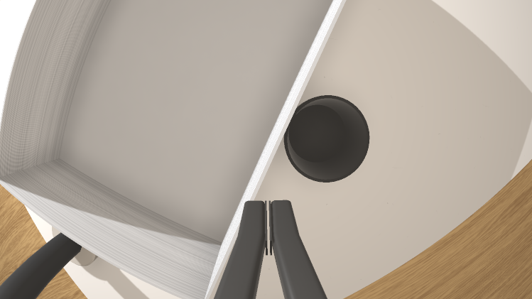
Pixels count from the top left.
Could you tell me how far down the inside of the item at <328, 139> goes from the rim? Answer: about 5.5cm
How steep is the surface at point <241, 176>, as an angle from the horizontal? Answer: about 0°
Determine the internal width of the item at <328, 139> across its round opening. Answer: about 7.7cm
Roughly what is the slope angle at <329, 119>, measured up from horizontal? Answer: about 0°
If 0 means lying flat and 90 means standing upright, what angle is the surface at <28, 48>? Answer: about 90°
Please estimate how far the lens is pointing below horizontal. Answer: about 81°
